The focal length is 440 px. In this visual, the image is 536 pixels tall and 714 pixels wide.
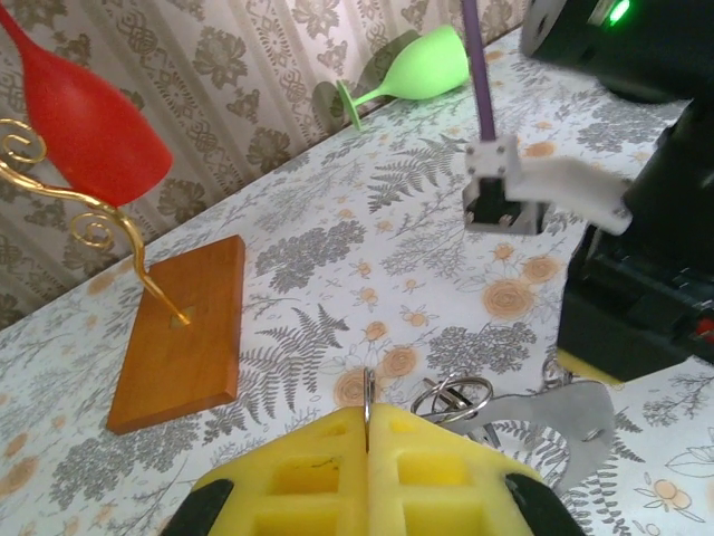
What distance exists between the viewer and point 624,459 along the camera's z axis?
0.873 ft

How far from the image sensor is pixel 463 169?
50.3 centimetres

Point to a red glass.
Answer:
[84,112]

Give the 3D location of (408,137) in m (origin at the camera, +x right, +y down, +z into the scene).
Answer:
(0.064, -0.175, 0.582)

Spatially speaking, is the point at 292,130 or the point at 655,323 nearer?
the point at 655,323

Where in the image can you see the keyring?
[367, 393]

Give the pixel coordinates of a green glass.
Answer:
(418, 67)

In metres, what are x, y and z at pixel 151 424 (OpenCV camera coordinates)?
(-0.189, 0.141, 0.390)

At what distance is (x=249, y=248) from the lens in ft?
1.722

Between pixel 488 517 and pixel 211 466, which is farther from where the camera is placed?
pixel 211 466

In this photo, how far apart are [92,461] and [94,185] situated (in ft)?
0.802

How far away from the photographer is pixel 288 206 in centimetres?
56.1

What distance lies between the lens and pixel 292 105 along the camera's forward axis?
613mm

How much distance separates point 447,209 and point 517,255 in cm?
9.9

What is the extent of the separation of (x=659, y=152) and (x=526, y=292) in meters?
0.208

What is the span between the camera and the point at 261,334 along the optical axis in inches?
16.79

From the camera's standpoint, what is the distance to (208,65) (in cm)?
53.5

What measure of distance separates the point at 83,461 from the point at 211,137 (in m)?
0.404

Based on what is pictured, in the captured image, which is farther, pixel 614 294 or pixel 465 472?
pixel 614 294

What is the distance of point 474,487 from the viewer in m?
0.061
